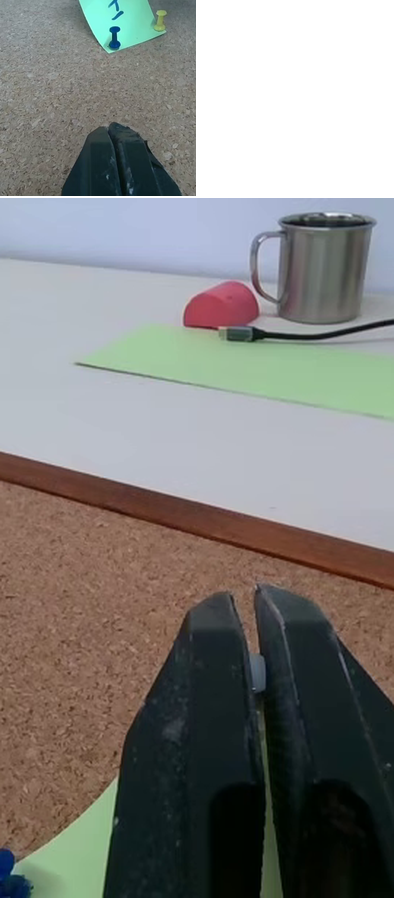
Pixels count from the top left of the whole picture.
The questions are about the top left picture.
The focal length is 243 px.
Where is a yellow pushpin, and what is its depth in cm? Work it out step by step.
Location: (160, 19)
Opposite edges: (159, 31), (161, 10)
Span in pixels = √((161 − 159)² + (31 − 10)²) = 21 px
Physical span ≈ 1.4 cm
Depth = focal length × physical span / span in pixels = 243 × 1.4 / 21 = 16.2 cm
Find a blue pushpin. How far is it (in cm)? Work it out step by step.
Location: (115, 37)
Opposite edges: (114, 26), (114, 49)
Span in pixels = 49 − 26 = 23 px
Physical span ≈ 1.4 cm
Depth = focal length × physical span / span in pixels = 243 × 1.4 / 23 = 14.8 cm
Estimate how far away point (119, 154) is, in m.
0.07
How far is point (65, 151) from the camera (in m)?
0.10
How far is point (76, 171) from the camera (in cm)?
7.6
